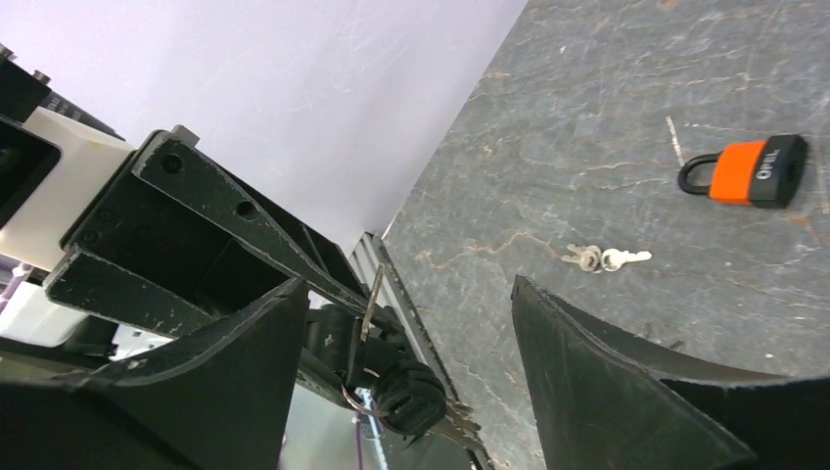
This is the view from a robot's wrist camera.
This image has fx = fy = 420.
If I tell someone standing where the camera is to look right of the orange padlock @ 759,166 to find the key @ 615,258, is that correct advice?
no
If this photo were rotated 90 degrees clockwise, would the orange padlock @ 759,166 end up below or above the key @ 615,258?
below
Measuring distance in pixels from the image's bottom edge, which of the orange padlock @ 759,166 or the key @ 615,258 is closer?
the key
